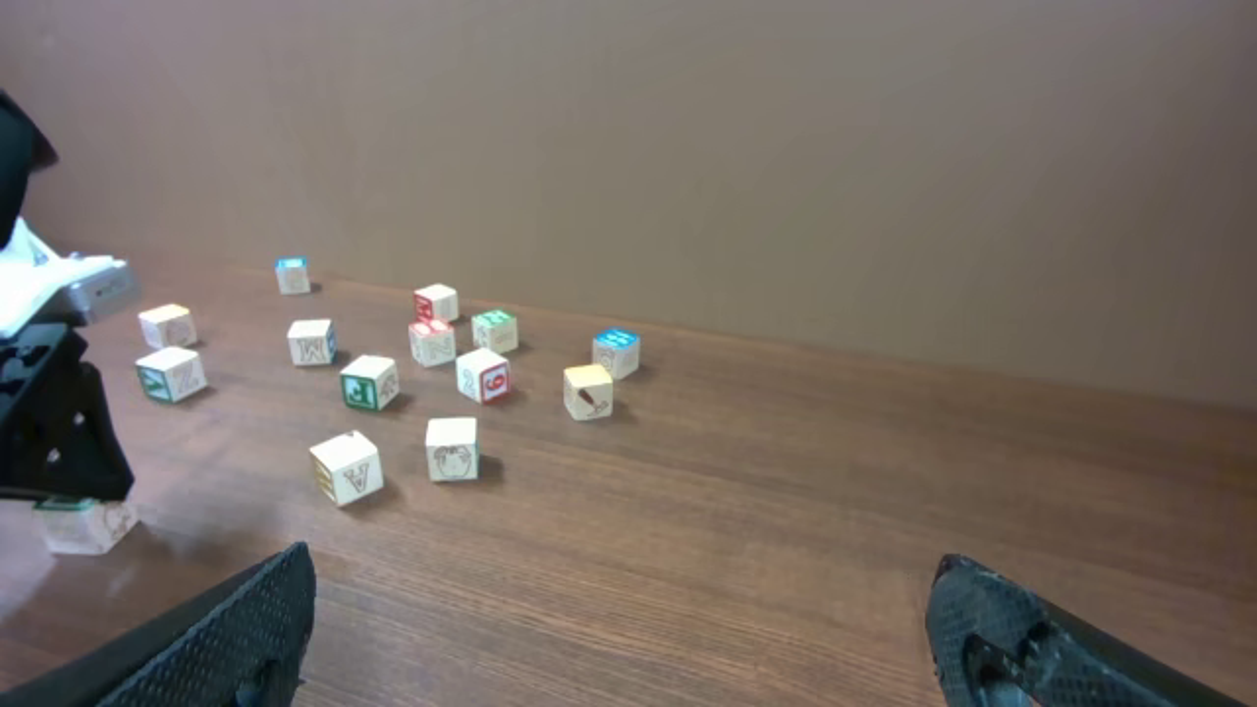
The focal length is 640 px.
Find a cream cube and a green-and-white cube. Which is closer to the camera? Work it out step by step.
Cream cube: pixel (346, 454), depth ≈ 38.2 cm
Green-and-white cube: pixel (368, 376), depth ≈ 47.5 cm
Comparison: 38.2 < 47.5
Closer to the camera: cream cube
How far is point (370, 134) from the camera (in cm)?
65.3
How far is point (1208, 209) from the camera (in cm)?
48.8
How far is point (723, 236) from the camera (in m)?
0.599
